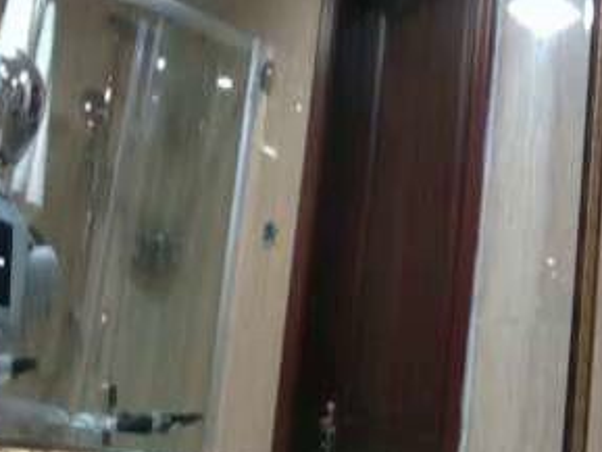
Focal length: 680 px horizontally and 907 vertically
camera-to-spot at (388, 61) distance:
6.3ft
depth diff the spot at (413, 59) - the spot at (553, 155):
2.1ft
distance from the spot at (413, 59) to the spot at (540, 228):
2.4ft
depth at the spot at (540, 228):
3.9ft
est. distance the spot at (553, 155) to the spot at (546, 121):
0.2ft
